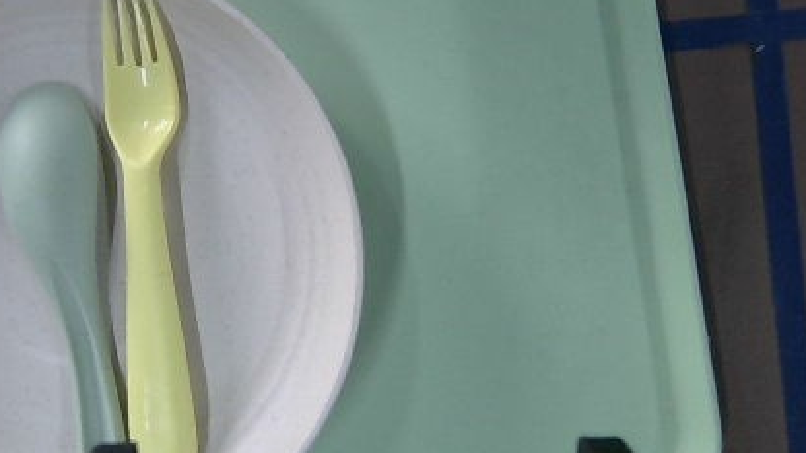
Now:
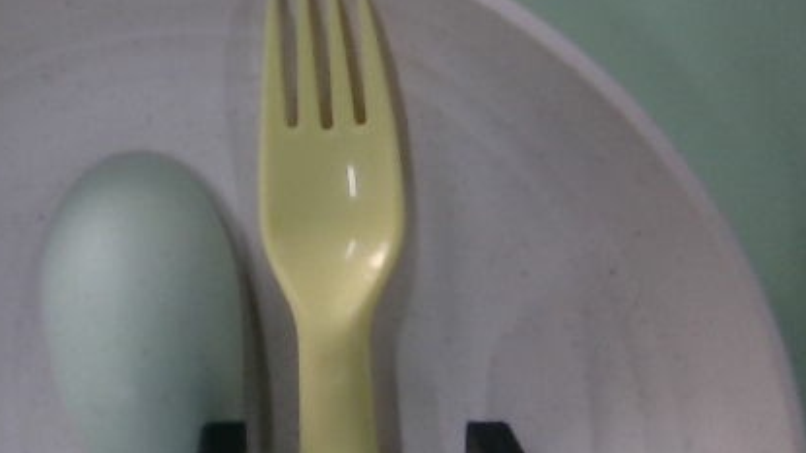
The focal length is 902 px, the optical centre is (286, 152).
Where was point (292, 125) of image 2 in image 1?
[120, 64]
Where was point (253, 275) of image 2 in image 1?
[106, 146]
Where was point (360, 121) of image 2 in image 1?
[154, 61]
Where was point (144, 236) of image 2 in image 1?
[47, 124]
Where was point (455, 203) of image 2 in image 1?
[208, 103]
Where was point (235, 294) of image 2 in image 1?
[96, 156]
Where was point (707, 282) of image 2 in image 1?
[314, 128]
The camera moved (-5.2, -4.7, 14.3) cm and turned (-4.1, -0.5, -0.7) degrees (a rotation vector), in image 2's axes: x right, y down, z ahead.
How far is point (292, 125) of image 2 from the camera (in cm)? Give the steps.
Match in image 1: (120, 64)
Lens distortion: small
Corrected for the turn = (120, 64) rotated by (4.1, 0.5, 0.7) degrees = (128, -4)
Shift in x = 128 - 292 = -164 px
Pixels from centre = 128 - 286 = -158 px
Depth = (focal length * move right - pixels from centre * move ahead) / shift = (902 * (-5.2) - (-158) * 14.3) / (-164) = (-4690.4 - (-2259.4)) / (-164) = -2431 / (-164) = 14.8 cm
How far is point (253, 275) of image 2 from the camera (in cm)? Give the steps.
Match in image 1: (106, 146)
Lens distortion: small
Corrected for the turn = (106, 146) rotated by (4.1, 0.5, 0.7) degrees = (114, 79)
Shift in y = 79 - 275 = -196 px
Pixels from centre = 79 - 152 = -73 px
Depth = (focal length * move down - pixels from centre * move ahead) / shift = (902 * (-4.7) - (-73) * 14.3) / (-196) = (-4239.4 - (-1043.9)) / (-196) = -3195.5 / (-196) = 16.3 cm
